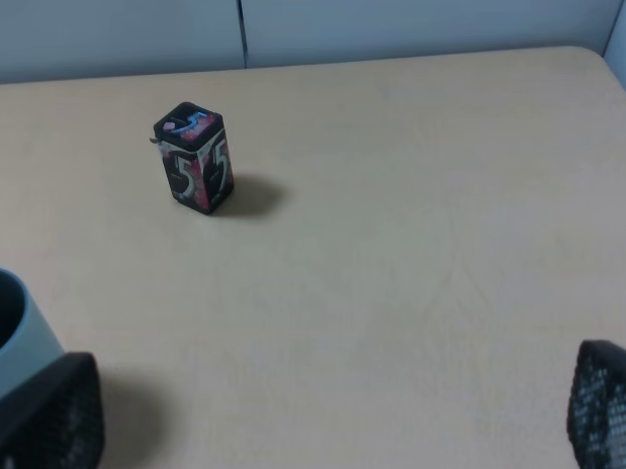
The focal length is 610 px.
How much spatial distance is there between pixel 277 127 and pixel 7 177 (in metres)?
0.25

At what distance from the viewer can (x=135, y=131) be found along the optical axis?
1.934ft

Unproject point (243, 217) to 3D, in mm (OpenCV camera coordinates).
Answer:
(-59, -14, 510)

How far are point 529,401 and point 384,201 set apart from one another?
199mm

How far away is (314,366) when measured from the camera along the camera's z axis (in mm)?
413

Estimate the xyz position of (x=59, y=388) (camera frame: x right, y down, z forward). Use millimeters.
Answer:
(-42, 26, 102)

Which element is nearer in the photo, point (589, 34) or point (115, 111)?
point (115, 111)

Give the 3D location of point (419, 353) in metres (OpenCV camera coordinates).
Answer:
(0.073, 0.081, 0.418)

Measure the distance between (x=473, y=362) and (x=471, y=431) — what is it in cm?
4.9

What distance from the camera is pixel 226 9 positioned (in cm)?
62.6

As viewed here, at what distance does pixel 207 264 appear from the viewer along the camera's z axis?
1.563 feet

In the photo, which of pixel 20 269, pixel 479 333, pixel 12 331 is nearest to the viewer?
pixel 12 331

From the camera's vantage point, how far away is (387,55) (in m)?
0.68

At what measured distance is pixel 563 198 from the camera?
51.3cm

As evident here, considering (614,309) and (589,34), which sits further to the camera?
(589,34)

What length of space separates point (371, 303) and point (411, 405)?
3.26 inches

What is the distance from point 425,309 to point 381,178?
0.466ft

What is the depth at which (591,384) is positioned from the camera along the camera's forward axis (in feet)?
0.38

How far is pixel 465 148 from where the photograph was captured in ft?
1.84

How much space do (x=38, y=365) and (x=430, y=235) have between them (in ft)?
0.98

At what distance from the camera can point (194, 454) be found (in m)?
0.38

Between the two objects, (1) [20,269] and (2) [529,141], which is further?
(2) [529,141]

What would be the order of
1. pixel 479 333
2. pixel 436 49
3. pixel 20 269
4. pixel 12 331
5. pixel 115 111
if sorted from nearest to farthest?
pixel 12 331, pixel 479 333, pixel 20 269, pixel 115 111, pixel 436 49
